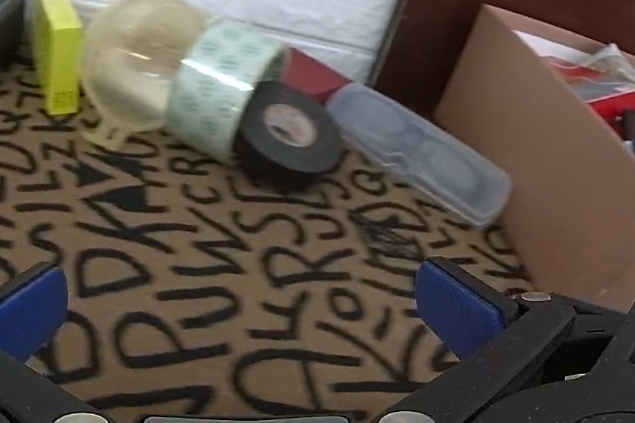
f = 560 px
**For the patterned tape roll, is its width over 80 millimetres? Answer yes or no.**
No

**The patterned tape roll: how long? Report lengths in mm. No need to be exact. Leave out the unit.**
83

**Find the distance between the lime-yellow box and the camera. Report lengths in mm. No need to be exact. Leave out the unit.**
336

